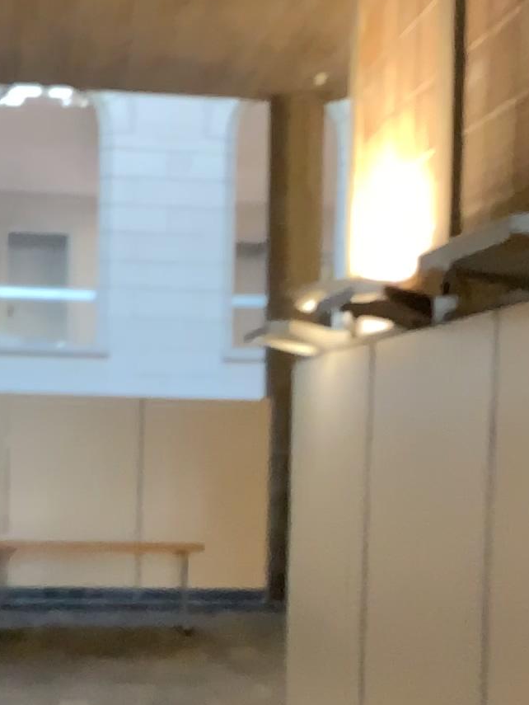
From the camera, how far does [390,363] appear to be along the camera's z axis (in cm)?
409

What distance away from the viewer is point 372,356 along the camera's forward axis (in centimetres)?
432

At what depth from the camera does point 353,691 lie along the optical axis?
4365mm

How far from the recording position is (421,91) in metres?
4.75

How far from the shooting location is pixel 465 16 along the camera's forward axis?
425 centimetres

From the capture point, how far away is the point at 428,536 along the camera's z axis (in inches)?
143
